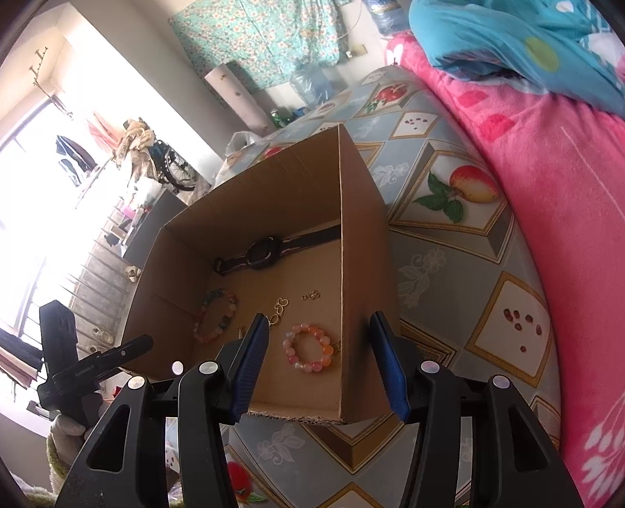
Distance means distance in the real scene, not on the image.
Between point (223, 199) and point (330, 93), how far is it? Approx. 1.831 metres
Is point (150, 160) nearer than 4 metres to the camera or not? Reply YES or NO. YES
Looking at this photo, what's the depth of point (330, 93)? Approx. 1.665 metres
